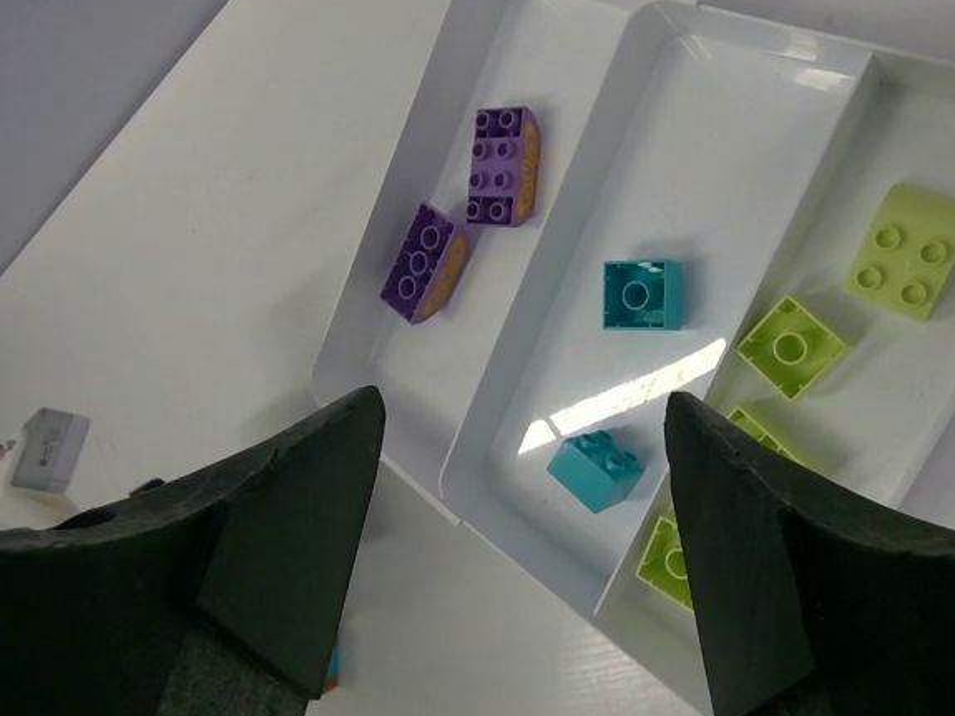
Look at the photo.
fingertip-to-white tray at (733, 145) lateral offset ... 0.089 m to the right
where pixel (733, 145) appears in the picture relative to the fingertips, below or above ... Above
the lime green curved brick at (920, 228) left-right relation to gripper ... Right
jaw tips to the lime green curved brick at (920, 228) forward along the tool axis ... 0.099 m
